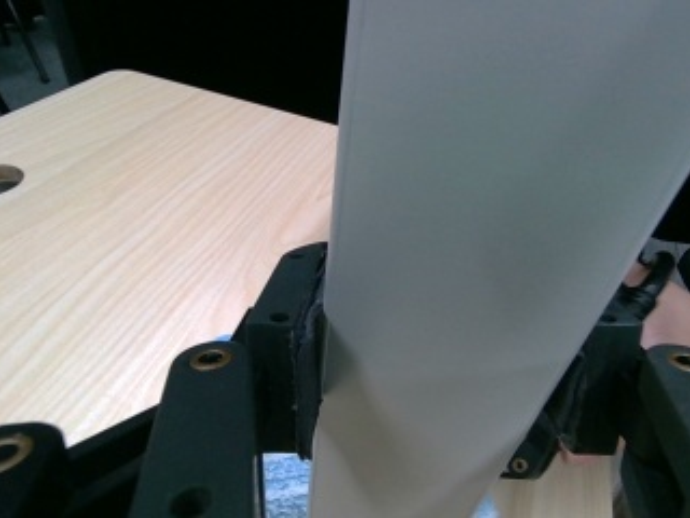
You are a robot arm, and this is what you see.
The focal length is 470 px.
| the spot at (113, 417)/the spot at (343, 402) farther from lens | the spot at (113, 417) |
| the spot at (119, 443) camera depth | 69 millimeters |
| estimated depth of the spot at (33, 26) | 2150 millimeters |
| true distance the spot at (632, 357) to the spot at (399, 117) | 57 millimeters |
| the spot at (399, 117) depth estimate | 62 millimeters |
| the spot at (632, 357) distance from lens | 76 millimeters |
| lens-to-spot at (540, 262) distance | 66 millimeters |
